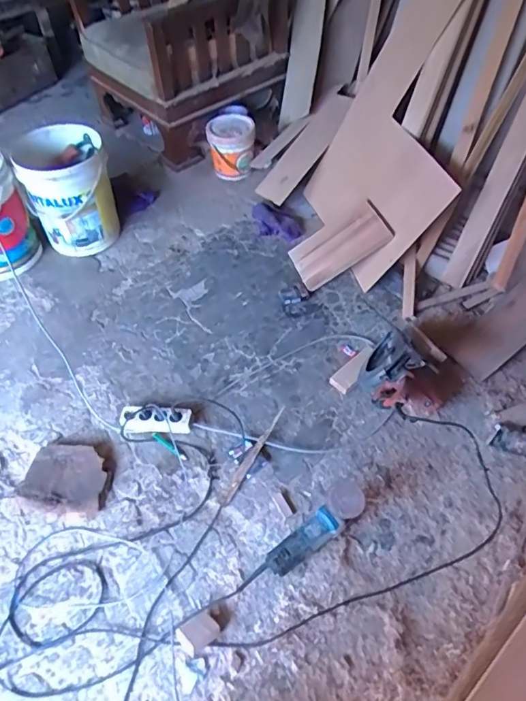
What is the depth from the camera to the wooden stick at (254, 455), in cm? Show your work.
Edges: (282, 407), (222, 506)
Actual size parallel to the image plane: about 31.2 cm
Size in pixels = sqrt((282 - 222)^2 + (506 - 407)^2) = 116 px
Focal length: about 520 px
Distance from the camera = focal length * actual size / size in pixels = 520 * 31.2 / 116 = 139.9 cm
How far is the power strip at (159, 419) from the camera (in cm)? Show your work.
Edges: (118, 419), (191, 419)
Actual size parallel to the image plane: about 20.4 cm
Size in pixels = 191 - 118 = 73 px
Distance from the camera = focal length * actual size / size in pixels = 520 * 20.4 / 73 = 145.3 cm
